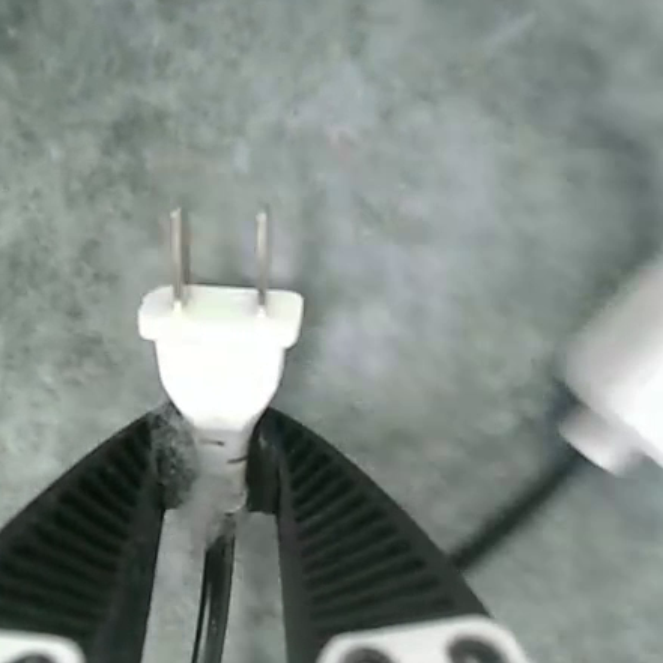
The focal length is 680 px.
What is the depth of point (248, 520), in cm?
13.4
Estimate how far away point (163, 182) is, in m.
0.11
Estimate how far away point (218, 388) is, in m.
0.11
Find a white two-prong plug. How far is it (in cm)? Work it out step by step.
Pixel: (221, 339)
Edge pixels: (138, 321), (281, 370)
Apparent size = √((281 - 138)² + (370 - 321)²) = 151 px
True size ≈ 2.3 cm
Depth = focal length · true size / apparent size = 680 · 2.3 / 151 = 10.4 cm
